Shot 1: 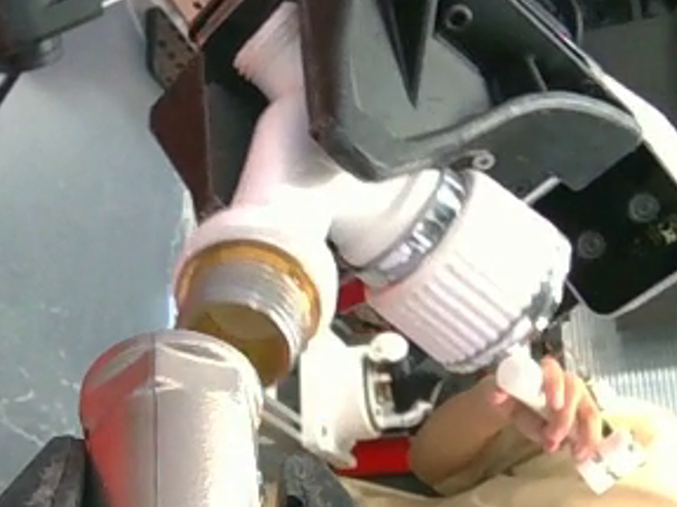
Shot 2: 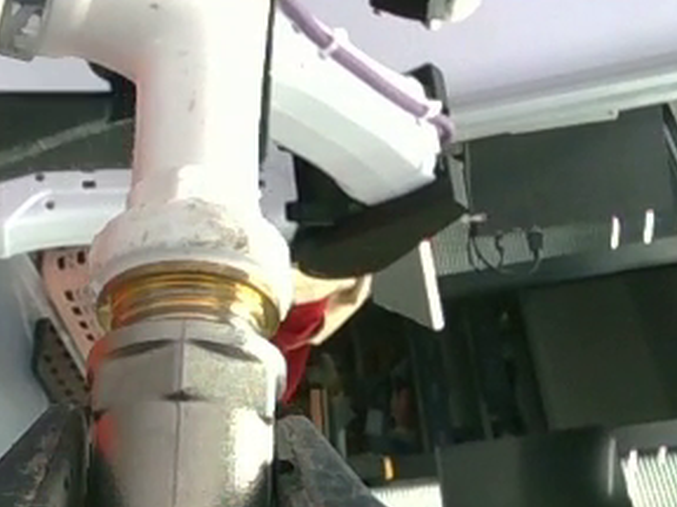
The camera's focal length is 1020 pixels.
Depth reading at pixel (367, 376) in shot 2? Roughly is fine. about 487 centimeters
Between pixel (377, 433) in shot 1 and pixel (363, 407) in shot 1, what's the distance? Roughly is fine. about 4 centimeters
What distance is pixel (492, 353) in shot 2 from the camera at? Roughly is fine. about 483 centimeters
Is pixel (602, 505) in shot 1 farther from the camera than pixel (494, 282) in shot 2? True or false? false
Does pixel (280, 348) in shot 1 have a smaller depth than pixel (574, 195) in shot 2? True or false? true
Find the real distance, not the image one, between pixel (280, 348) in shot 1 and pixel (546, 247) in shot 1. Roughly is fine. about 8 centimeters
